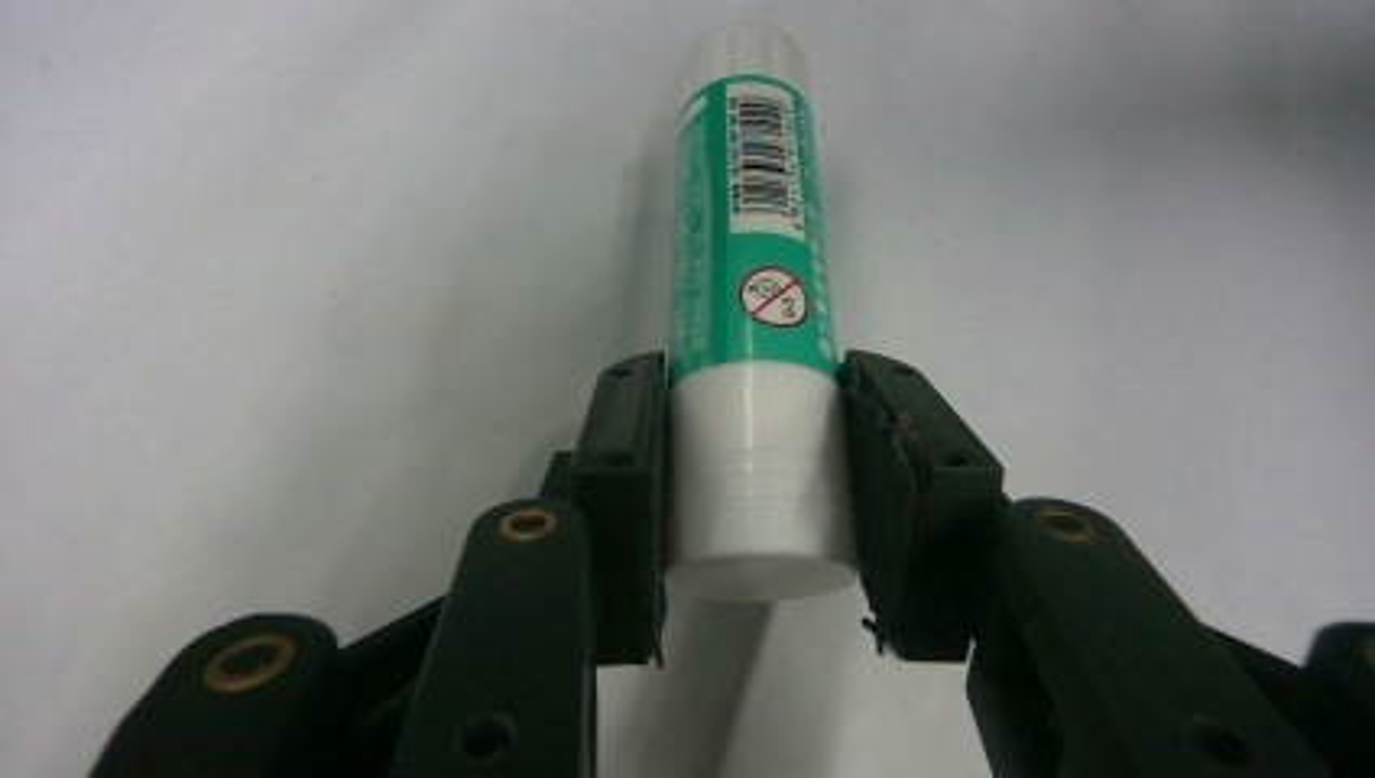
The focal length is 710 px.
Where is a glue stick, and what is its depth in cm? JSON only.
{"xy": [760, 526], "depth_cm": 7.3}
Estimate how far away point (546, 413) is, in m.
0.13
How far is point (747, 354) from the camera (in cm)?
8.2
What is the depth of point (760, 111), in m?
0.10
